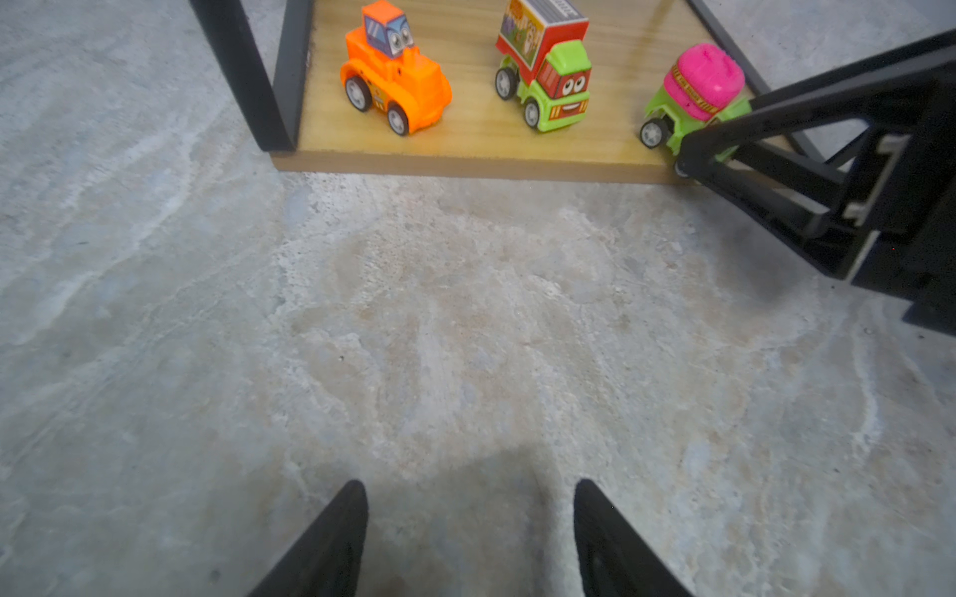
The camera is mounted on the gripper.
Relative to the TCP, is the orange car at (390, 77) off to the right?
nope
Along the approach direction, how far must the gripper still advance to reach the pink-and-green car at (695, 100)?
111 mm.
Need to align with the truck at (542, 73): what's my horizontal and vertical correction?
The offset is 34 mm to the right and 107 mm up.
